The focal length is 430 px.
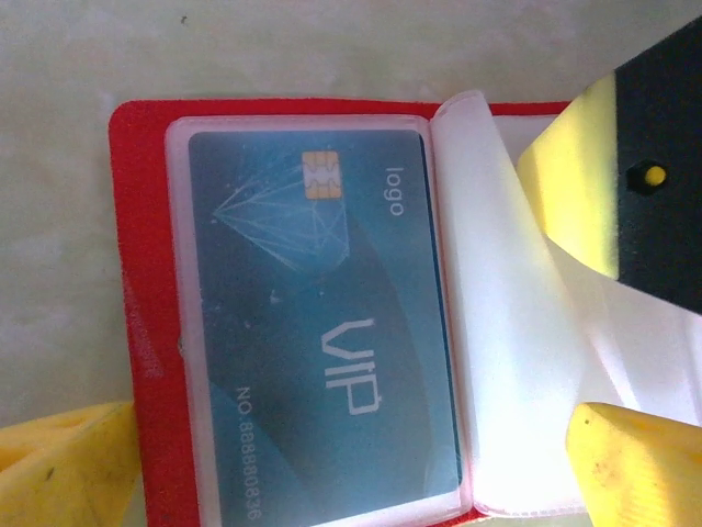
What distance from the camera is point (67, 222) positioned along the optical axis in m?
0.097

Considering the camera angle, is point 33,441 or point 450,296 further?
point 450,296

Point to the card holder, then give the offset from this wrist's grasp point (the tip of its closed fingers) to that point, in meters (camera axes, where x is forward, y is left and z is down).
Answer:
(137, 276), offset (-0.004, 0.046, -0.027)

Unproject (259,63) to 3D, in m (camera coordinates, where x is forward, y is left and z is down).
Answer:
(0.109, 0.023, -0.051)

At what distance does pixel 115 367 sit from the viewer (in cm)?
9.6

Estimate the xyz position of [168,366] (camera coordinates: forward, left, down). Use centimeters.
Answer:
(9.0, 3.8, 2.2)

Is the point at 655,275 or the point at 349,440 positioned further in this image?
the point at 349,440

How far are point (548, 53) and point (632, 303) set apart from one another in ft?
0.250

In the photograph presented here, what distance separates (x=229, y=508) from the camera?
89 mm

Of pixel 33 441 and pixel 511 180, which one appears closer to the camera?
pixel 33 441

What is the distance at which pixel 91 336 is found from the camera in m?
0.096

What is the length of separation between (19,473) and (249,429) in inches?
1.54

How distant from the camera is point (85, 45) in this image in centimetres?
10.1

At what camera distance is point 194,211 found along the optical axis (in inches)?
3.63

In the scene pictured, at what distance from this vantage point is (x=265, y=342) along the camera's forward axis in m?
0.092

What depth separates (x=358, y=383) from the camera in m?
0.096

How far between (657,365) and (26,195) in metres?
0.163
